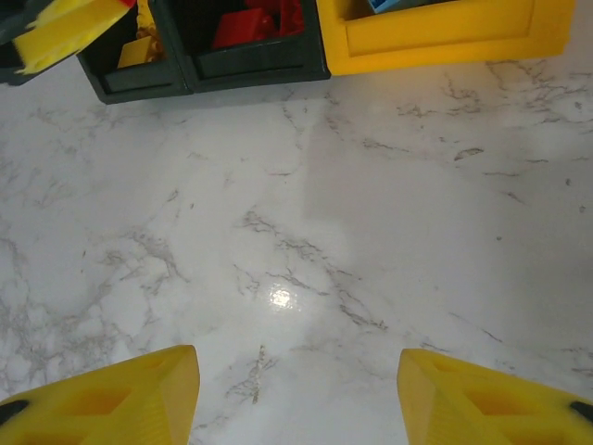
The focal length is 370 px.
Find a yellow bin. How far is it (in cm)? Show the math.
Position in the image: (460, 30)
Edges: (322, 37), (568, 37)
Size in pixels = 568 − 322 = 246 px
Real size ≈ 12.0 cm
Depth = focal length × real size ÷ size in pixels = 370 × 12.0 ÷ 246 = 18.0 cm
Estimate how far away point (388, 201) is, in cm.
21.5
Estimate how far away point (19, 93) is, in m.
0.521
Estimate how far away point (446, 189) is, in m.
0.201
